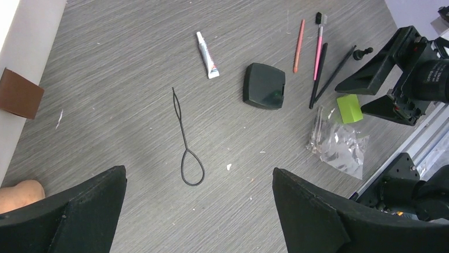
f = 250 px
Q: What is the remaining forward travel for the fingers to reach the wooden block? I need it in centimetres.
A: 2.3 centimetres
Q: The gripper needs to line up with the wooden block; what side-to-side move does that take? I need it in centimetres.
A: 9.7 centimetres left
